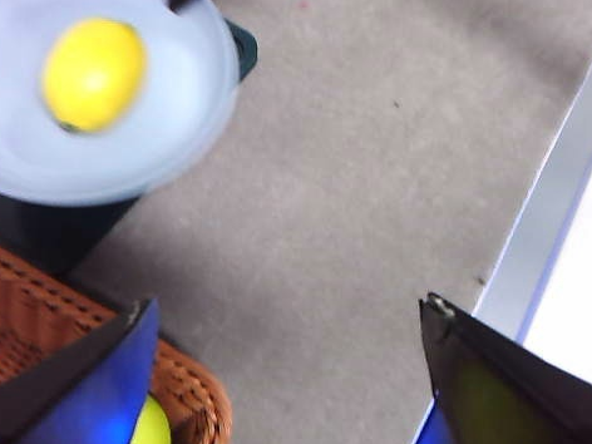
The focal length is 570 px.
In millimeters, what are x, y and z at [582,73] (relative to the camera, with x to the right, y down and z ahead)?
(255, -133, 506)

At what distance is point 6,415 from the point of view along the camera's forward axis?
0.069 metres

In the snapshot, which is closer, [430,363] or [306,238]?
[430,363]

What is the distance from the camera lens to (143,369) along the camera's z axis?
102 mm

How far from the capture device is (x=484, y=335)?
0.093 m

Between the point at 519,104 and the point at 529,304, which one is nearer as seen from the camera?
the point at 529,304

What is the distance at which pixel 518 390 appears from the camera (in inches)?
2.99

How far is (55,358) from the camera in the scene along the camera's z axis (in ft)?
0.283

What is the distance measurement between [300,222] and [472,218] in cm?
13.3

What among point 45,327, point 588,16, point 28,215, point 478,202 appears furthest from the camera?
point 588,16

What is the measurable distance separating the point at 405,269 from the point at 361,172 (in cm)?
8.5

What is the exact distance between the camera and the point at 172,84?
0.416 meters

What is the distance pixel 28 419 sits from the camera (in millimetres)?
68

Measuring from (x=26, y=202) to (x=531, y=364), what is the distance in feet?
1.334

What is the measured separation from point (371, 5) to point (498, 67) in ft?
0.420

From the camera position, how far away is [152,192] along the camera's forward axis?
1.417 feet

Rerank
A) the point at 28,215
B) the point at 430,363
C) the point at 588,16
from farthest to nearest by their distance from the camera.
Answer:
1. the point at 588,16
2. the point at 28,215
3. the point at 430,363

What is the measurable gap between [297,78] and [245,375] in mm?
250

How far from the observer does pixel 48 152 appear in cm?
38.7

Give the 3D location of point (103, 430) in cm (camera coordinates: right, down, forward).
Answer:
(-2.0, 2.2, 6.1)

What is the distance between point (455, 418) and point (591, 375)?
0.371 metres

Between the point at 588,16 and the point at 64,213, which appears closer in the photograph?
the point at 64,213

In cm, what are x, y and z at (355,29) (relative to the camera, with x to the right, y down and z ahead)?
(5.4, -17.5, 51.2)
